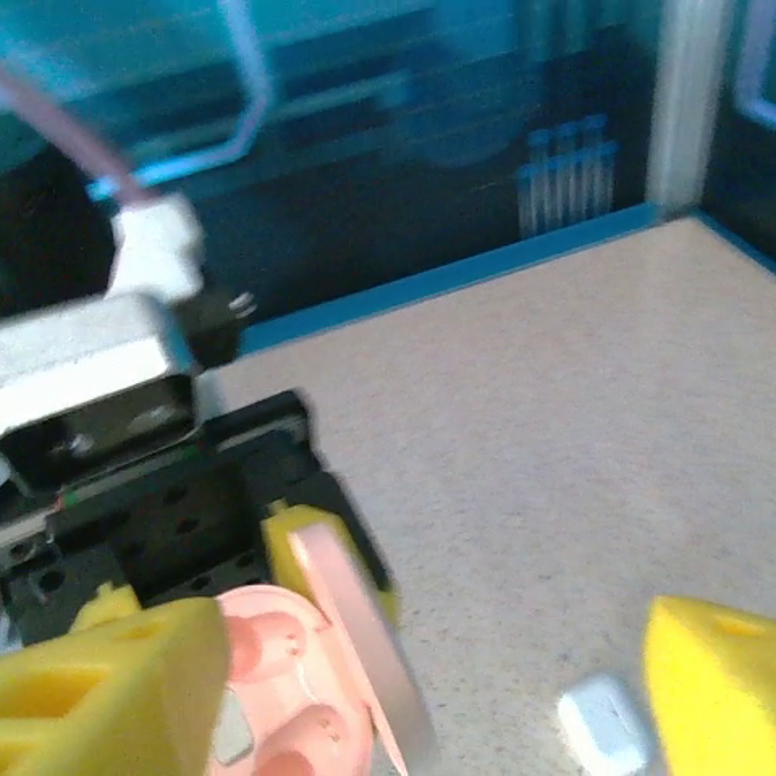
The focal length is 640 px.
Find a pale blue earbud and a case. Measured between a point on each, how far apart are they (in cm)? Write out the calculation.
Pale blue earbud: pixel (605, 720), depth ≈ 39.7 cm
Case: pixel (286, 695), depth ≈ 15.2 cm
Gap in the image plane ≈ 19.8 cm
Depth gap = 39.7 − 15.2 = 24.5 cm
Total distance = √(gap in the image plane² + depth gap²) = √(19.8² + 24.5²) = 31.5 cm
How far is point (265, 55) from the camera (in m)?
0.629
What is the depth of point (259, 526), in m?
0.193
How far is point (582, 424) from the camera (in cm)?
60.4
